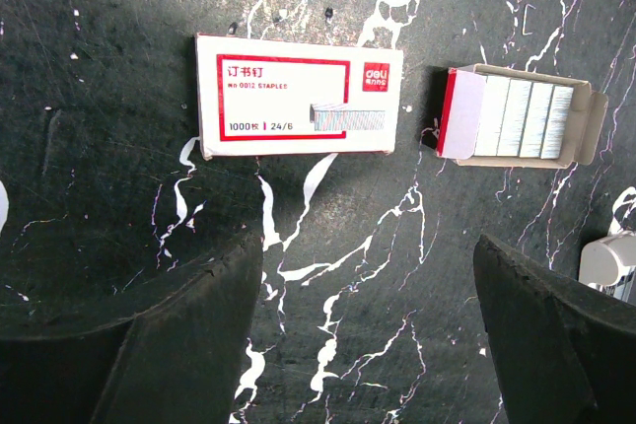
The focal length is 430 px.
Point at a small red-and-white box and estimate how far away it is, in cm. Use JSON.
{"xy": [295, 98], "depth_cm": 14.0}
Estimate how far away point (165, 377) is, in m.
0.080
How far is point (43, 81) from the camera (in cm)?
12.5
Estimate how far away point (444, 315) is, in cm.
22.3
